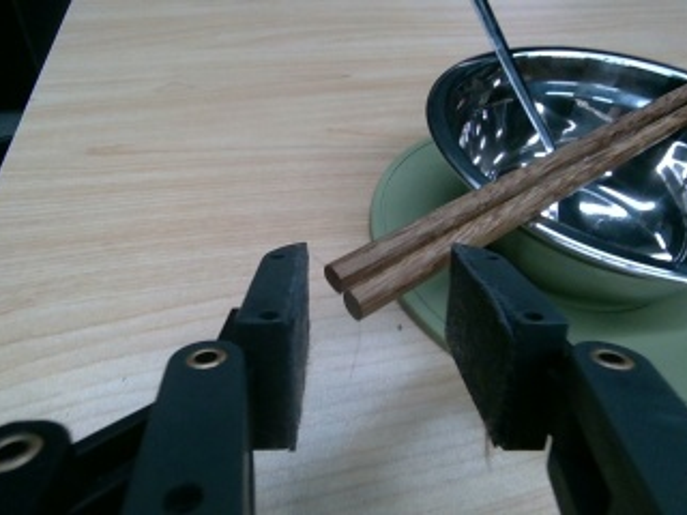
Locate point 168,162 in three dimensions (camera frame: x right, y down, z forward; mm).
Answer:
(-79, -43, 207)

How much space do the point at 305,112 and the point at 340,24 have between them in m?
0.107

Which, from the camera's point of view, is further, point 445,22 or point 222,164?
point 445,22

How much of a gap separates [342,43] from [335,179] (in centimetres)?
12.8

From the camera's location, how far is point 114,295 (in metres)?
0.159

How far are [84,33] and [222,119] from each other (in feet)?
0.388

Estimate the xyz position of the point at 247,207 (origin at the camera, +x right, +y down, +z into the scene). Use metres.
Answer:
(-0.040, -0.021, 0.195)

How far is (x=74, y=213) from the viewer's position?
0.181 metres

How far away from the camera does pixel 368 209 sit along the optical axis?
20.1 cm

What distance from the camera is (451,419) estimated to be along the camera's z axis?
0.145 m

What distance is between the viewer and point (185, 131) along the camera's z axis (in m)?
0.222

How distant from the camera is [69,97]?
0.750 ft

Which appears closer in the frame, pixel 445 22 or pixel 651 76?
pixel 651 76

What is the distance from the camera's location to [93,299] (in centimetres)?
15.6

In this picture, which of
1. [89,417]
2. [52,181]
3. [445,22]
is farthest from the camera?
[445,22]

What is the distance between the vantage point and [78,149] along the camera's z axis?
20.6 cm

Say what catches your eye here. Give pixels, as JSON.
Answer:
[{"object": "bowl-propped chopsticks", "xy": [479, 204]}]

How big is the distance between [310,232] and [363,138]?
0.228 ft
